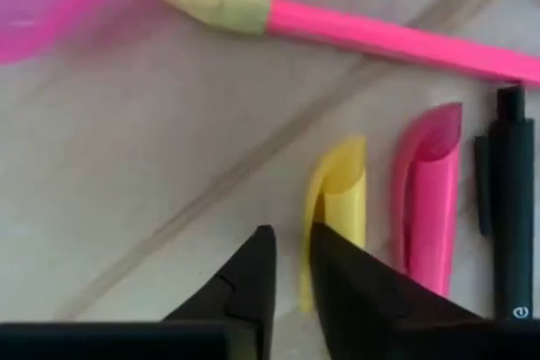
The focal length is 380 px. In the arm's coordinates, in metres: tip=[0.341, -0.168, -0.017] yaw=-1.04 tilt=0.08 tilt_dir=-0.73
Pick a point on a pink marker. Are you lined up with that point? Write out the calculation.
Pink marker: at (427, 195)
Going straight down, the gripper lands at: (289, 237)
Offset right in the image ≈ 0.030 m
Offset up in the image ≈ 0.018 m
Image right, in the arm's axes = (cos(yaw), sin(yaw)) = (cos(-1.04), sin(-1.04)) = (0.506, -0.862)
Image up, in the arm's axes = (-sin(yaw), cos(yaw)) = (0.862, 0.506)
Move = offset right × image right + offset up × image up = 0.030 × (0.506, -0.862) + 0.018 × (0.862, 0.506) = (0.031, -0.017) m
New position = tip + move = (0.341, -0.168) + (0.031, -0.017) = (0.372, -0.185) m
Distance to move = √(0.031² + (-0.017)²) = 0.035 m
Lined up (within 0.02 m)? 0.035 ≥ 0.02, so no
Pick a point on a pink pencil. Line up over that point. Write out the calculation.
Pink pencil: at (404, 38)
Going straight down, the gripper lands at: (289, 237)
Offset right in the image ≈ 0.020 m
Offset up in the image ≈ 0.054 m
Image right, in the arm's axes = (cos(yaw), sin(yaw)) = (cos(-1.04), sin(-1.04)) = (0.506, -0.862)
Image up, in the arm's axes = (-sin(yaw), cos(yaw)) = (0.862, 0.506)
Move = offset right × image right + offset up × image up = 0.020 × (0.506, -0.862) + 0.054 × (0.862, 0.506) = (0.057, 0.010) m
New position = tip + move = (0.341, -0.168) + (0.057, 0.010) = (0.398, -0.158) m
Distance to move = √(0.057² + 0.010²) = 0.058 m
Lined up to begin with (within 0.02 m)? 0.058 ≥ 0.02, so no
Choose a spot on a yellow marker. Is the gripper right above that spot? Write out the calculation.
Yellow marker: at (336, 203)
Going straight down, the gripper lands at: (289, 237)
Offset right in the image ≈ 0.009 m
Offset up in the image ≈ 0.016 m
Image right, in the arm's axes = (cos(yaw), sin(yaw)) = (cos(-1.04), sin(-1.04)) = (0.506, -0.862)
Image up, in the arm's axes = (-sin(yaw), cos(yaw)) = (0.862, 0.506)
Move = offset right × image right + offset up × image up = 0.009 × (0.506, -0.862) + 0.016 × (0.862, 0.506) = (0.018, 0.000) m
New position = tip + move = (0.341, -0.168) + (0.018, 0.000) = (0.359, -0.168) m
Distance to move = √(0.018² + 0.000²) = 0.018 m
Lined up (within 0.02 m)? 0.018 < 0.02, so yes
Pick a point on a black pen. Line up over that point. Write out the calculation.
Black pen: at (510, 214)
Going straight down, the gripper lands at: (289, 237)
Offset right in the image ≈ 0.053 m
Offset up in the image ≈ 0.013 m
Image right, in the arm's axes = (cos(yaw), sin(yaw)) = (cos(-1.04), sin(-1.04)) = (0.506, -0.862)
Image up, in the arm's axes = (-sin(yaw), cos(yaw)) = (0.862, 0.506)
Move = offset right × image right + offset up × image up = 0.053 × (0.506, -0.862) + 0.013 × (0.862, 0.506) = (0.038, -0.039) m
New position = tip + move = (0.341, -0.168) + (0.038, -0.039) = (0.379, -0.207) m
Distance to move = √(0.038² + (-0.039)²) = 0.054 m
Lined up to begin with (within 0.02 m)? 0.054 ≥ 0.02, so no
